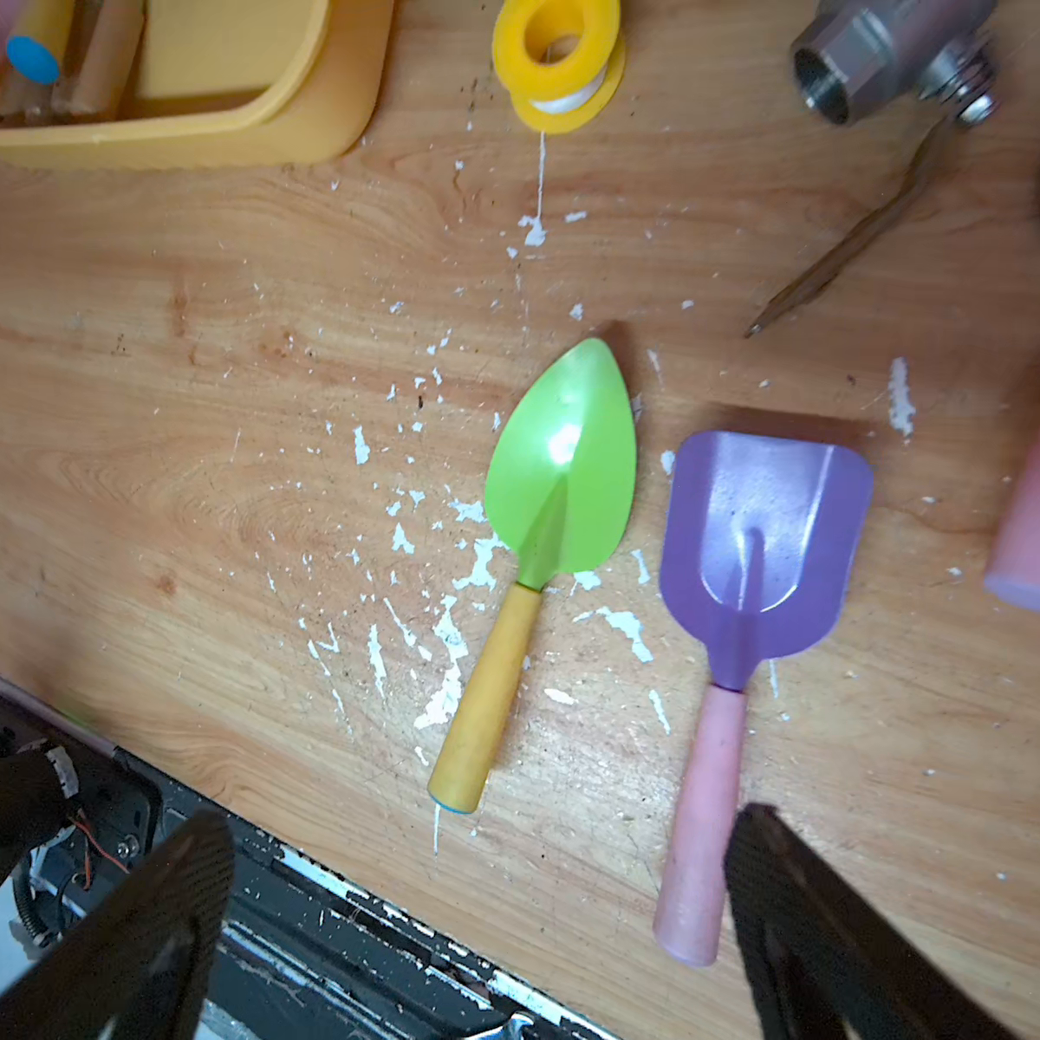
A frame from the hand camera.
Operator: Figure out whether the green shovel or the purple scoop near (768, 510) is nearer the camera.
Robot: purple scoop
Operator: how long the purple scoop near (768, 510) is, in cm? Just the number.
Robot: 9.8
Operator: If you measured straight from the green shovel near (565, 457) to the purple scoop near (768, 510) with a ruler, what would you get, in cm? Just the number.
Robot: 9.1
